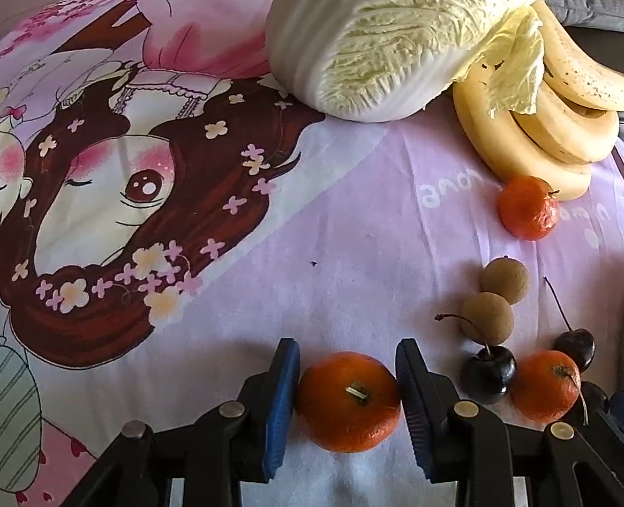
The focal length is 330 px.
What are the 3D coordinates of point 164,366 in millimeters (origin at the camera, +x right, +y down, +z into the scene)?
(-60, 44, 117)

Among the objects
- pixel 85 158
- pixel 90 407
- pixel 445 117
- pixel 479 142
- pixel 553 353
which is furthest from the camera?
pixel 445 117

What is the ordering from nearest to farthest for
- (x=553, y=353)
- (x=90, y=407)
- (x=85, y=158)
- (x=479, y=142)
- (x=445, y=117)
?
(x=90, y=407)
(x=553, y=353)
(x=85, y=158)
(x=479, y=142)
(x=445, y=117)

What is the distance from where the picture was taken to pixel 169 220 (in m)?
0.143

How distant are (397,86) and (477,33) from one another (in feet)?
0.160

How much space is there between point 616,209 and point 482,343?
25.4 cm

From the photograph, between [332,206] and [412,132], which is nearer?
[332,206]

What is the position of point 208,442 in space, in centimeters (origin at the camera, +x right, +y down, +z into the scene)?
(-2.5, 4.3, 6.4)

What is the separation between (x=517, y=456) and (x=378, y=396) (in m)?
0.050

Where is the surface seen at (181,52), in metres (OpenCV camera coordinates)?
(-0.099, -0.146, 0.195)

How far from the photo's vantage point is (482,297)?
0.441ft

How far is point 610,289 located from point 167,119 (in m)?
0.325

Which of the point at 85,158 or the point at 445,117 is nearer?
the point at 85,158

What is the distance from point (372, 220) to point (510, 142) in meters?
0.107

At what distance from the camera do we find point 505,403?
0.129 metres

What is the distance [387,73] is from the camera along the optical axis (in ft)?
0.443

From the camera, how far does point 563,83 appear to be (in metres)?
0.141

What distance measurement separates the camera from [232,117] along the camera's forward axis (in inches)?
6.81

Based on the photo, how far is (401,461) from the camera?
0.372 ft

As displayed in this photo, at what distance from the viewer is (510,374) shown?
0.395ft

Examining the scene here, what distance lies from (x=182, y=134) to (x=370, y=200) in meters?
0.108

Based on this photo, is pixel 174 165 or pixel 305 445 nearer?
pixel 305 445

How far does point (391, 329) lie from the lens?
0.450ft
